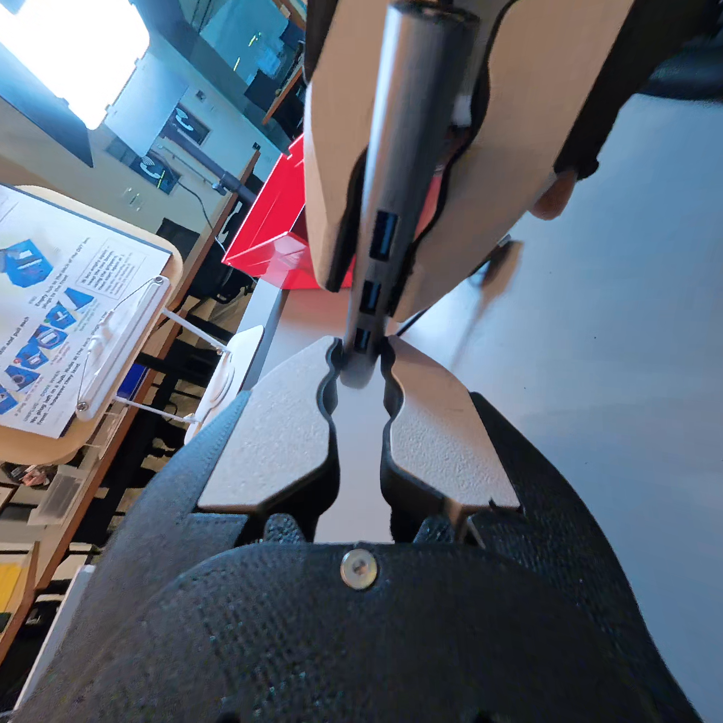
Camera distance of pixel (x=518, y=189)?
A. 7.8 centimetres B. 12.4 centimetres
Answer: A.
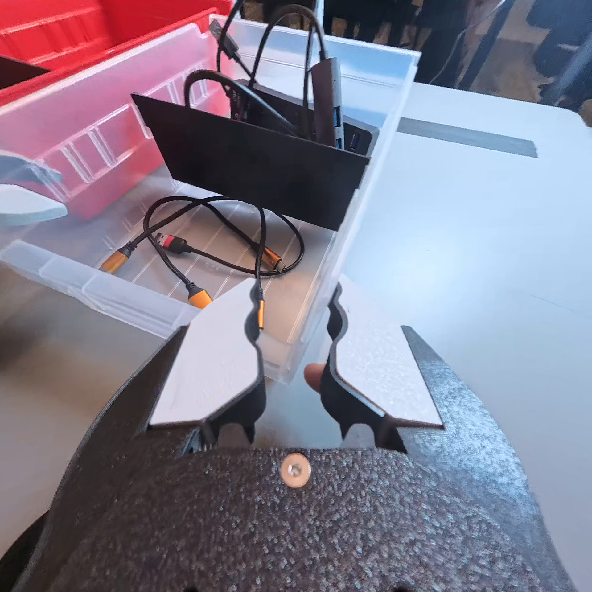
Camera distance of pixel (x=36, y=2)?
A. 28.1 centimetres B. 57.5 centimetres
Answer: A.
